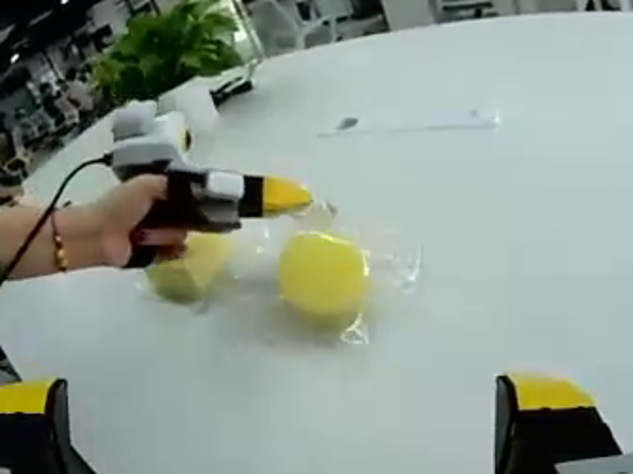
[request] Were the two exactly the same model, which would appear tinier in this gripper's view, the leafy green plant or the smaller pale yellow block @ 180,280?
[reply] the leafy green plant
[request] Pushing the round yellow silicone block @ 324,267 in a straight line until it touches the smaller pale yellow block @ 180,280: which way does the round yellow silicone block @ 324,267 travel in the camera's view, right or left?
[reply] left
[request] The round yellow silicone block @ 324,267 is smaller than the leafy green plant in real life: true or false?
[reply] true
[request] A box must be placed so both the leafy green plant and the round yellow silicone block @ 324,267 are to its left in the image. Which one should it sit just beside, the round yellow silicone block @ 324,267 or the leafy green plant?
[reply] the round yellow silicone block
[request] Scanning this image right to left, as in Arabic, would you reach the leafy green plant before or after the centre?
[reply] after
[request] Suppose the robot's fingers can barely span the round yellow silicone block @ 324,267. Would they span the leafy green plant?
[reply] no
